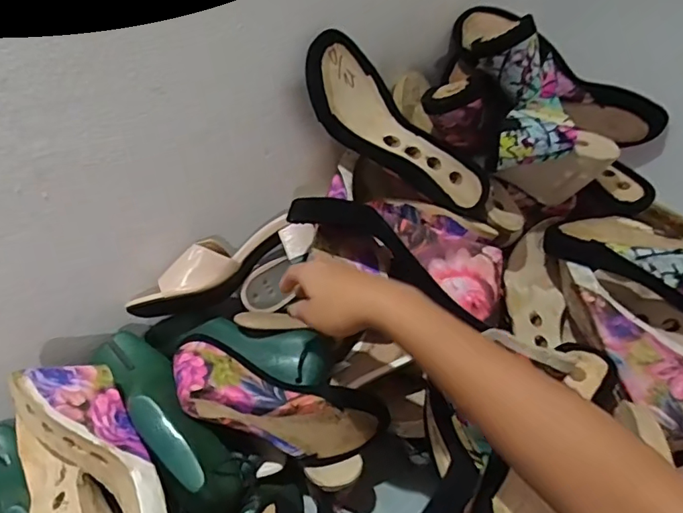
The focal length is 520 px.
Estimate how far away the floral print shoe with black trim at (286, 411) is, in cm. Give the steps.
Opposite edges: (172, 359), (367, 443)
Actual size ≈ 21.9 cm
Size in pixels = √((367 − 172)² + (443 − 359)²) = 212 px
Distance = focal length × actual size ÷ size in pixels = 520 × 21.9 ÷ 212 = 53.7 cm
